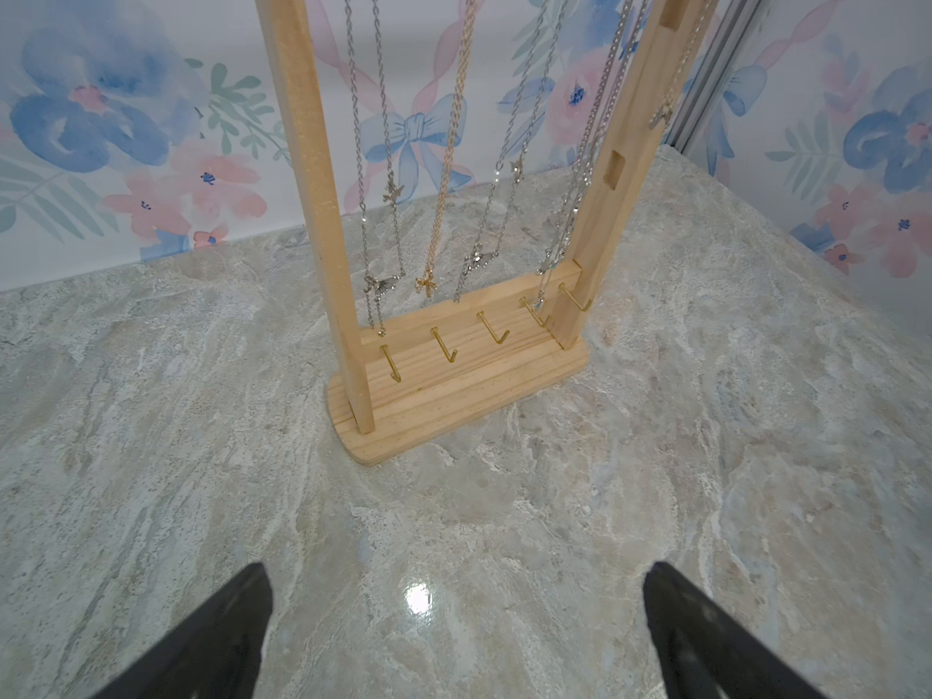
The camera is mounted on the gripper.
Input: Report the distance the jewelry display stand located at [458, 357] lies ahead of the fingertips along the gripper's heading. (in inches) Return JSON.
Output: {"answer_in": 10.5}
